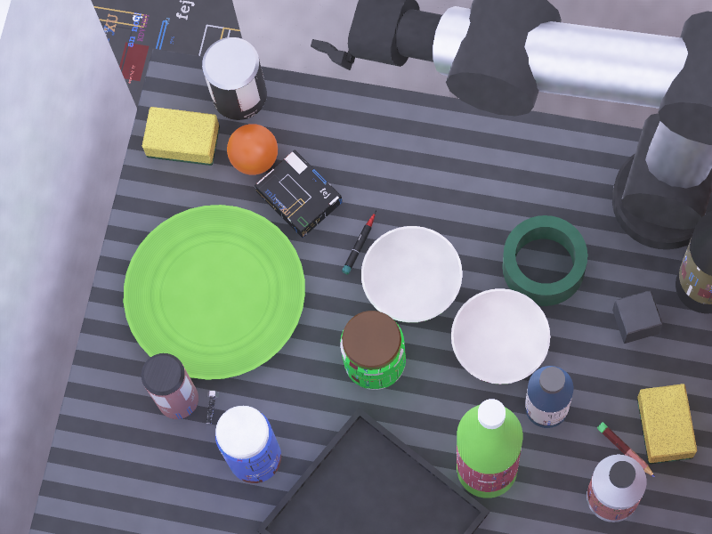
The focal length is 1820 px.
**I'd like the distance from the camera to the ball near (252,149). In meters, please.**
2.35 m

**What's the depth to the surface at (203,40) in meters?**
3.43 m

**I need to know if the sponge near (181,135) is closer than 4.4 m to the camera. True or false?**
true

